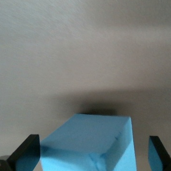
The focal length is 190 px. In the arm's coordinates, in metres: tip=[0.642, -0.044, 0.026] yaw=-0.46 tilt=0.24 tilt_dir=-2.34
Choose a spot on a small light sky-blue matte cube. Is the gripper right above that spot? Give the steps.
Small light sky-blue matte cube: pixel (90, 153)
Going straight down, the gripper lands at: (94, 146)
Offset right in the picture ≈ 0.002 m
Offset up in the picture ≈ 0.022 m, ignoring height (the point only appears below the landing spot because of the viewpoint)
Picture right, in the arm's axes = (cos(yaw), sin(yaw)) = (cos(-0.46), sin(-0.46)) = (0.896, -0.444)
Picture up, in the arm's axes = (-sin(yaw), cos(yaw)) = (0.444, 0.896)
Move = offset right * picture right + offset up * picture up = 0.002 * (0.896, -0.444) + 0.022 * (0.444, 0.896) = (0.012, 0.019) m
New position = tip + move = (0.642, -0.044) + (0.012, 0.019) = (0.654, -0.025) m
Distance to move = sqrt(0.012^2 + 0.019^2) = 0.022 m
Lined up (within 0.02 m)? 0.022 >= 0.02, so no
